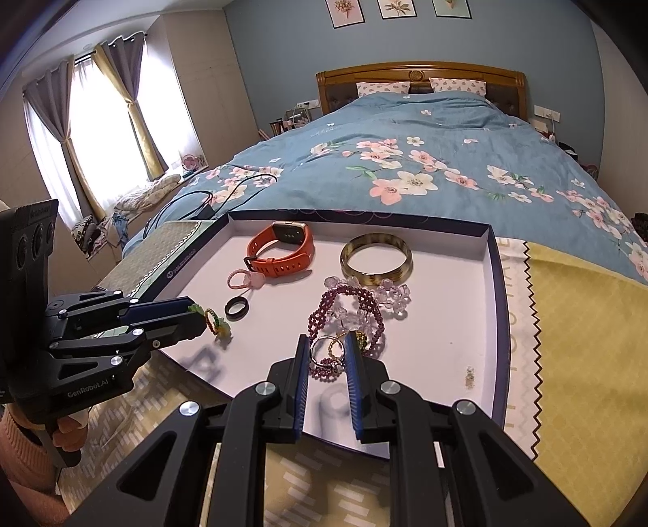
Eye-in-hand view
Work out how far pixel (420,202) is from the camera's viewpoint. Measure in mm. 398
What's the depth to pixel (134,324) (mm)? 119
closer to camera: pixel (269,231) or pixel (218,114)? pixel (269,231)
